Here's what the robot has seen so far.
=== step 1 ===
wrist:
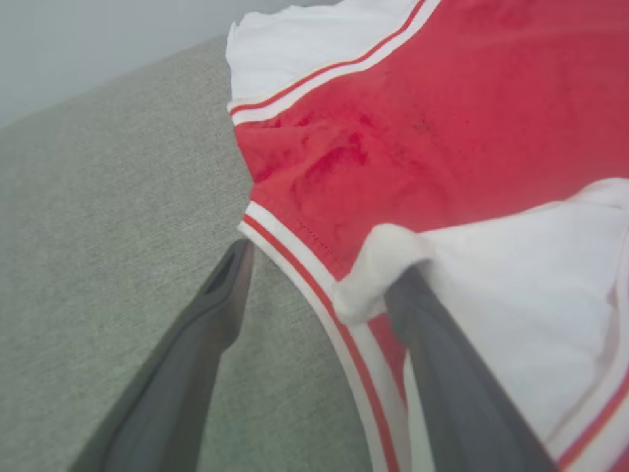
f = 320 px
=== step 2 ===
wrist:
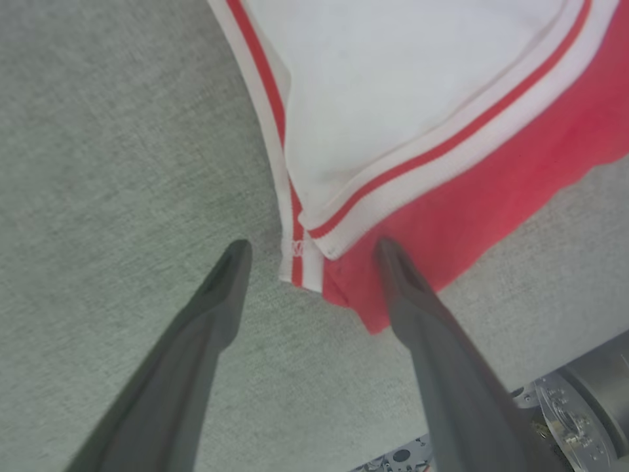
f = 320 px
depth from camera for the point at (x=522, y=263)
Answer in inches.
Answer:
5.2 inches
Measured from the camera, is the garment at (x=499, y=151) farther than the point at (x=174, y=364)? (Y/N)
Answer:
Y
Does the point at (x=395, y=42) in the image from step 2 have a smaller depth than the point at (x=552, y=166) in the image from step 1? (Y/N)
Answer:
Y
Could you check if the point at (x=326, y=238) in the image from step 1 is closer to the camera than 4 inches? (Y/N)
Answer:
N
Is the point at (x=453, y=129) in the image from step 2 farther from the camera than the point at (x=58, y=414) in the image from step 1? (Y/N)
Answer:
N
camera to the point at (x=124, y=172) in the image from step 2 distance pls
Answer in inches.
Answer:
4.1 inches
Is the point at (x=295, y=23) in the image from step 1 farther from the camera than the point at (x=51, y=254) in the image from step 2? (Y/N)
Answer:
Y
